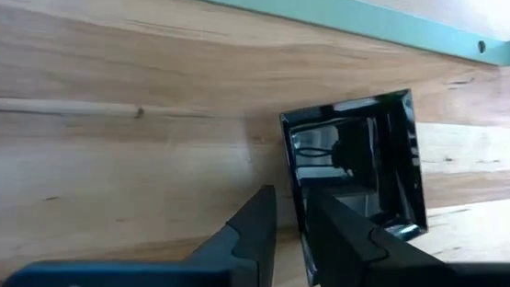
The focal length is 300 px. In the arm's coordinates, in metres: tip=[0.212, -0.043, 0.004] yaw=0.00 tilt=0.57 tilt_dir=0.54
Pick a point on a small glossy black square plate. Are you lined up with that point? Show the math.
Small glossy black square plate: pixel (354, 161)
Spot straight below the gripper: (279, 195)
Offset right in the picture: about 0.022 m
Offset up in the picture: about 0.014 m
Picture right, in the arm's axes = (cos(yaw), sin(yaw)) = (cos(0.00), sin(0.00)) = (1.000, 0.000)
Picture up, in the arm's axes = (-sin(yaw), cos(yaw)) = (0.000, 1.000)
Move = offset right * picture right + offset up * picture up = 0.022 * (1.000, 0.000) + 0.014 * (0.000, 1.000) = (0.022, 0.014) m
Goal = tip + move = (0.212, -0.043) + (0.022, 0.014) = (0.234, -0.029) m
Distance to move = sqrt(0.022^2 + 0.014^2) = 0.026 m
Lined up (within 0.02 m)? 0.026 >= 0.02, so no
